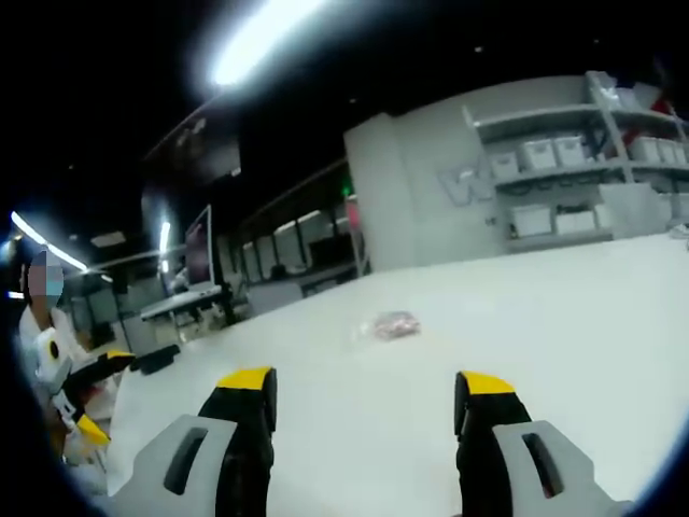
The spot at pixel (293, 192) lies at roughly 422 centimeters from the camera.
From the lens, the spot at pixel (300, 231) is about 433 centimeters away.
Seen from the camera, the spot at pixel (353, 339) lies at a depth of 38 centimeters.
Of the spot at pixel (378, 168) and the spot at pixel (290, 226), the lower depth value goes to the spot at pixel (378, 168).
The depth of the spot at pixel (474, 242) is 248 centimeters.
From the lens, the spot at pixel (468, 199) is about 241 centimeters away.
